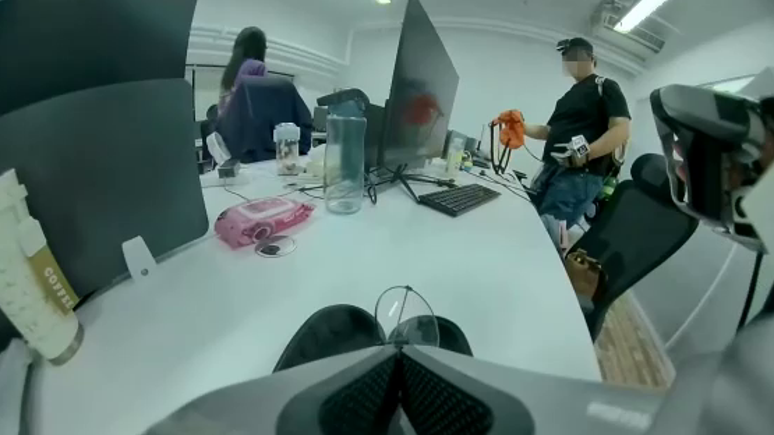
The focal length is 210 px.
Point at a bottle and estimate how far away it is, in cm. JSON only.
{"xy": [345, 154], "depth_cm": 39.0}
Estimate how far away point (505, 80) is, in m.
2.226
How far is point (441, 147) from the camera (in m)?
0.859
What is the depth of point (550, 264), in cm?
37.0
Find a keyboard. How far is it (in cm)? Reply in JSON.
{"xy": [456, 201], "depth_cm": 58.9}
